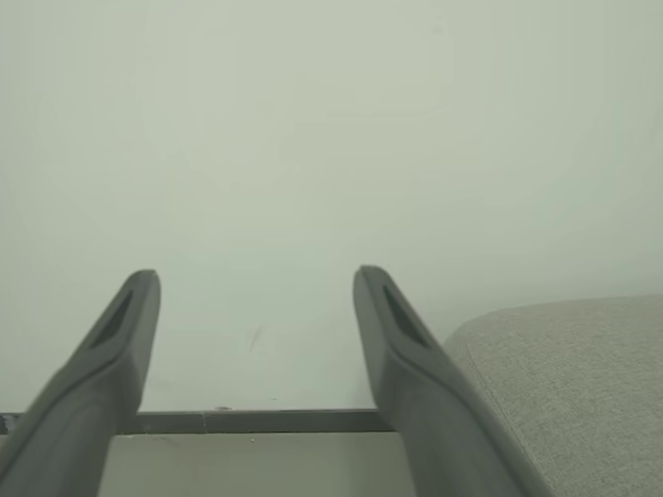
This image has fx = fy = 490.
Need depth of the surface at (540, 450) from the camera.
0.369 metres.
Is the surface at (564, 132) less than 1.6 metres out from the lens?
Yes.
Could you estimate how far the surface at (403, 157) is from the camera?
0.686 metres.
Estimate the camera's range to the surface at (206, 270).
0.730 metres.
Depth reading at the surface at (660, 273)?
0.761 metres.
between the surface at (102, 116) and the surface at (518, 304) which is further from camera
The surface at (518, 304).
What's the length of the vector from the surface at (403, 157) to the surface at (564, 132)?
0.190 metres.
